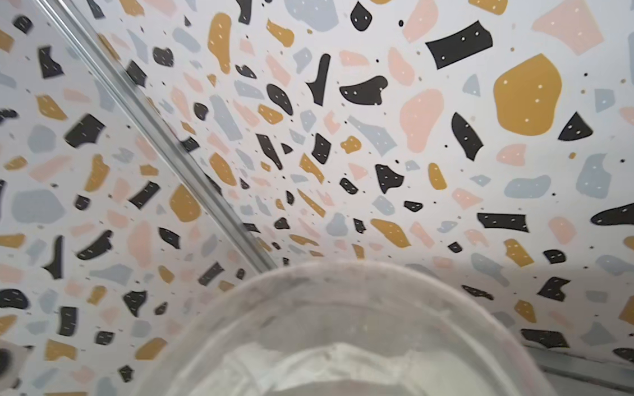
Input: For the point at <157, 81> and the point at <430, 232>, which is farther from the camera?
Output: the point at <157, 81>
Input: How far from the camera would you say the point at <10, 295> is?
Output: ~22.4 inches
Input: Tell me how far into the scene the point at <50, 7> sits, measured from the camera.
Output: ~23.6 inches
